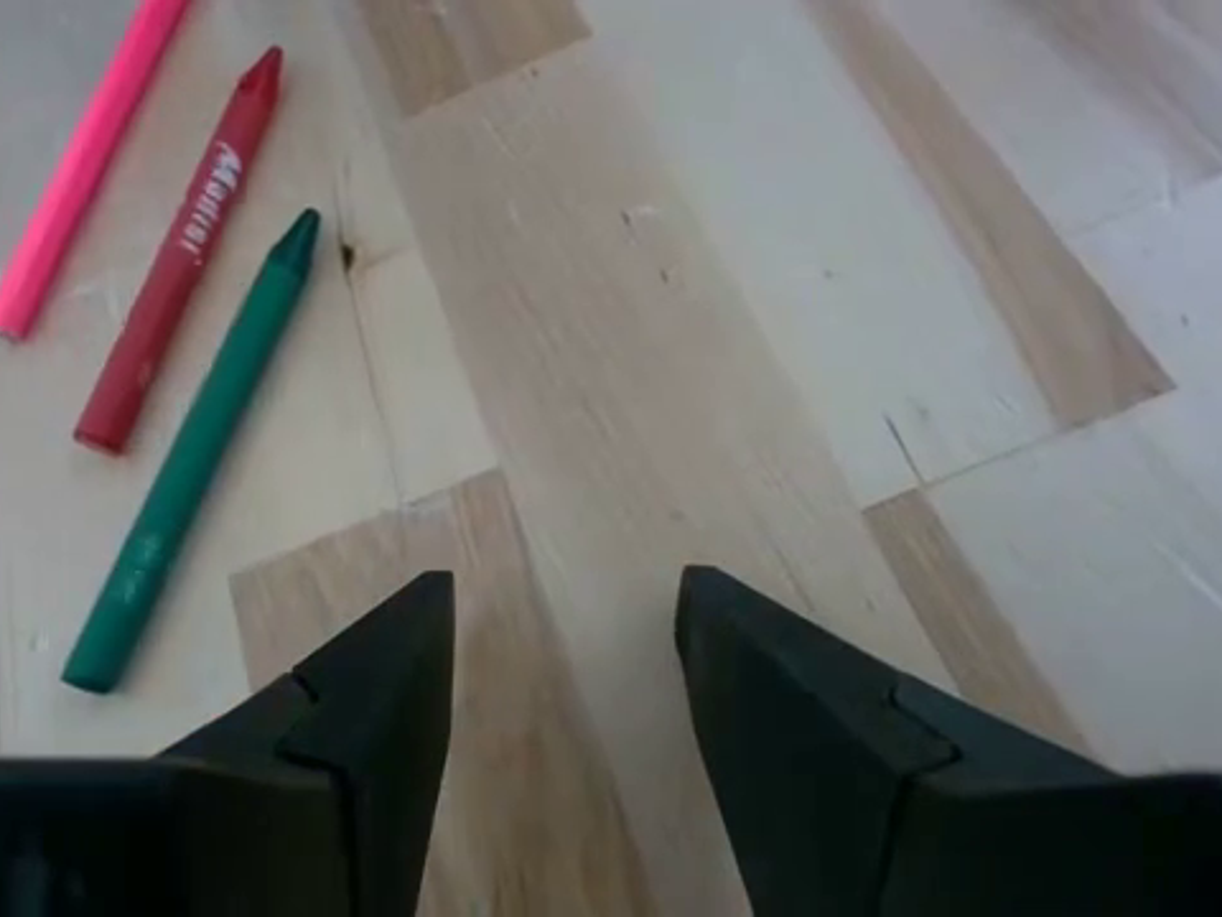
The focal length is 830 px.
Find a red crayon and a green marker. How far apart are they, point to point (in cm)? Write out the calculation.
Red crayon: pixel (110, 416), depth ~ 14.1 cm
Green marker: pixel (148, 551), depth ~ 13.0 cm
Difference across the image ~ 2.5 cm
Depth difference = 14.1 - 13.0 = 1.1 cm
Straight-line distance = sqrt(difference across the image**2 + depth difference**2) = sqrt(2.5**2 + 1.1**2) = 2.7 cm
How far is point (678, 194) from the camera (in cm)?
13.6
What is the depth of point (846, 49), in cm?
13.8
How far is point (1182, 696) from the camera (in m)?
0.10
